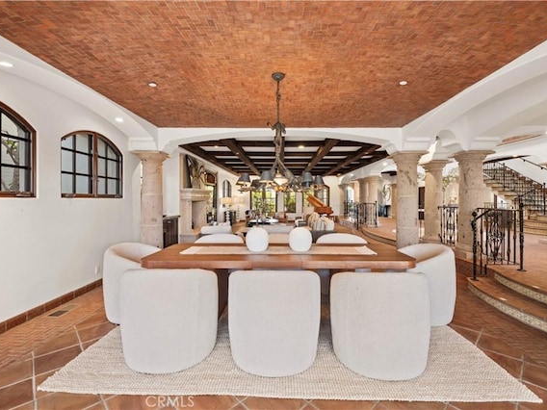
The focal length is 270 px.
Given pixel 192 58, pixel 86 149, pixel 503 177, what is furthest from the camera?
pixel 503 177

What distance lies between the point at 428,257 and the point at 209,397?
8.05 feet

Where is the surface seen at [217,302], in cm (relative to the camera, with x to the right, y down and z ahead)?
(-45, 78, 218)

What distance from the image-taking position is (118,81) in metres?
3.02

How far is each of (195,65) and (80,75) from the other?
129 cm

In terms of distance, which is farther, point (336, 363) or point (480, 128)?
point (480, 128)

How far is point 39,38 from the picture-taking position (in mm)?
2240

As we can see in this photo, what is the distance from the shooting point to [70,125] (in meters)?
3.84

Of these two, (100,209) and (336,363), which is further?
(100,209)

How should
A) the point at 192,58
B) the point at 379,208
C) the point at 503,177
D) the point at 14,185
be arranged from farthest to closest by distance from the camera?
the point at 379,208 > the point at 503,177 > the point at 14,185 > the point at 192,58

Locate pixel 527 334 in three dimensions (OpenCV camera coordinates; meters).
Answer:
(2.59, 1.32, 2.75)

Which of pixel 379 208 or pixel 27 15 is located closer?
pixel 27 15

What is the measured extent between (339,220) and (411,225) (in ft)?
24.9

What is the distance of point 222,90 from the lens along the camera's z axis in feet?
10.7

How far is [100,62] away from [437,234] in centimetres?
746

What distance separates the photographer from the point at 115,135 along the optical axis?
4797 mm

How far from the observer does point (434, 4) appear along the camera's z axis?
180cm

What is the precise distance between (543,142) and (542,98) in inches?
185

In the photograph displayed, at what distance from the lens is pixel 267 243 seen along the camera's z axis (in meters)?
2.84

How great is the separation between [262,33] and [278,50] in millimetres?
272

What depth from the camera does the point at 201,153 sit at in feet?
27.0

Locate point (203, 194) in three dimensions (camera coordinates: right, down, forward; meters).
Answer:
(-2.45, -0.36, 9.66)

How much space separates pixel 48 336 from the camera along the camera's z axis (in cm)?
279
